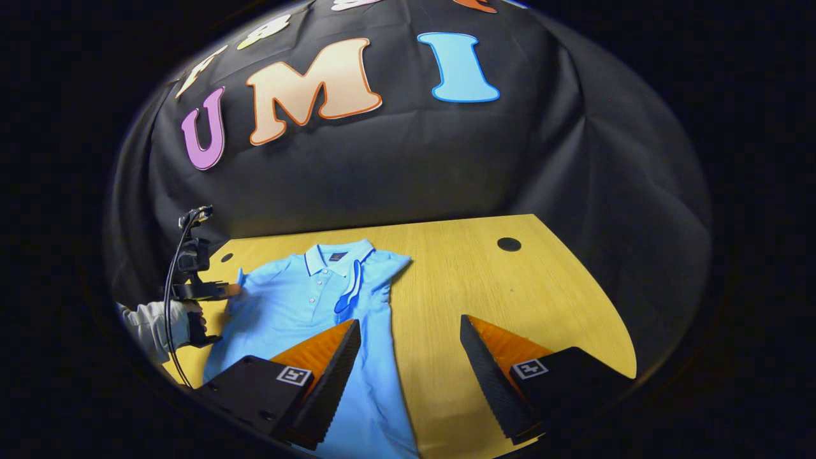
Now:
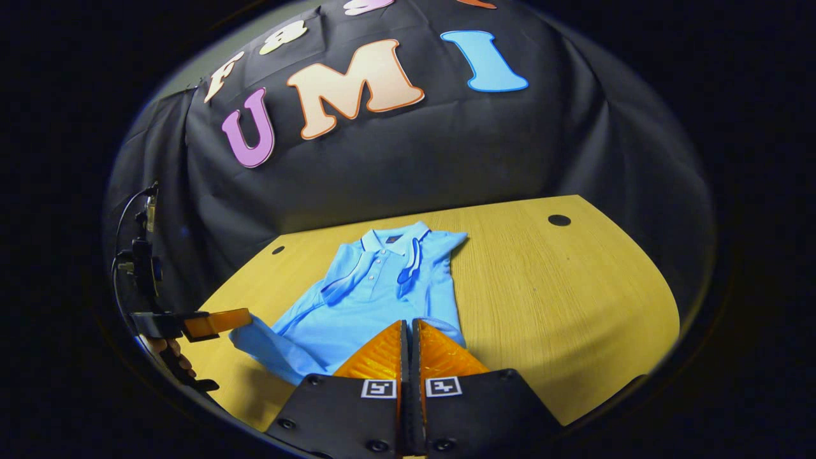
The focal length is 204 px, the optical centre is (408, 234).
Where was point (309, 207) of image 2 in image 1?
[257, 215]
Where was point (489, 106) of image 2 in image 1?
[451, 117]
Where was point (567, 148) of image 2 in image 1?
[531, 165]
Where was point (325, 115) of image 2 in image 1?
[275, 120]
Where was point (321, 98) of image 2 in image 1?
[275, 100]
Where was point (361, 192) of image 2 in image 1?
[307, 202]
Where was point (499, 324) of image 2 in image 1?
[433, 358]
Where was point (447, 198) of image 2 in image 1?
[395, 213]
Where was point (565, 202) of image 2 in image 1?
[518, 223]
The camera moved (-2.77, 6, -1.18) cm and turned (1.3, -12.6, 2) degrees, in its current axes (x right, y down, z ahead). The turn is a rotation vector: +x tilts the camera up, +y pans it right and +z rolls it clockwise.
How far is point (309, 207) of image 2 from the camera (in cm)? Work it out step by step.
In image 1: (257, 215)
Lens distortion: too large to triangulate
Estimated depth ≈ 62.1 cm
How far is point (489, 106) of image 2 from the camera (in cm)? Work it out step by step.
In image 1: (451, 117)
Lens distortion: too large to triangulate
Estimated depth ≈ 38.6 cm
